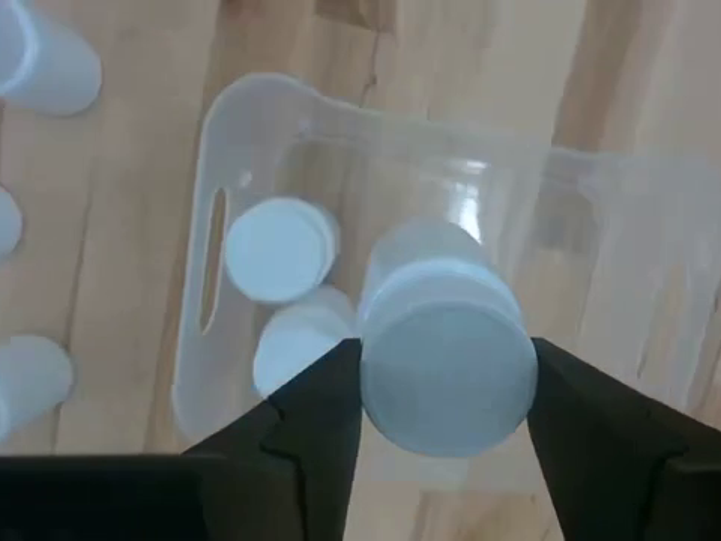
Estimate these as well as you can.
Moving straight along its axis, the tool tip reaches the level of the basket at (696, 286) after 15.8 centimetres.
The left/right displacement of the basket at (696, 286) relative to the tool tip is 15.8 centimetres to the right.
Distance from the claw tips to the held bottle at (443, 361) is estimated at 1.6 centimetres.
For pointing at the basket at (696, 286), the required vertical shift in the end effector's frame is down.
